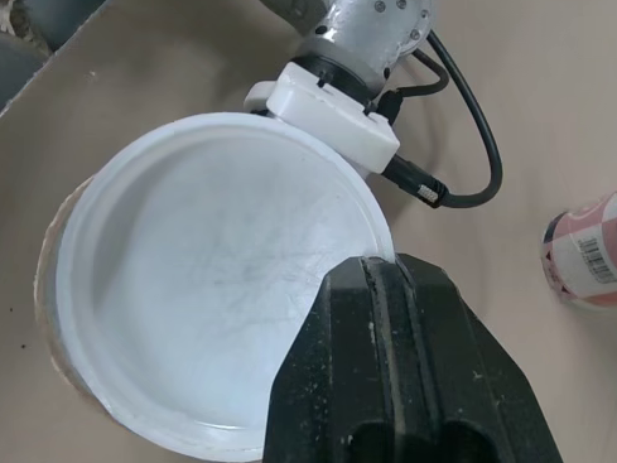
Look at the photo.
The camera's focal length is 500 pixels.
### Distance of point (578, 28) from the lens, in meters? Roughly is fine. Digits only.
0.36

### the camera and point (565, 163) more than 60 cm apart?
No.

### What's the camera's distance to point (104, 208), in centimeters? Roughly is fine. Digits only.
10

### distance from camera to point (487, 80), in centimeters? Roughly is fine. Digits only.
32

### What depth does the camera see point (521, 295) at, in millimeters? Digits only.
291

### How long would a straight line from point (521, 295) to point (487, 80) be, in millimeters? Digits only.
144

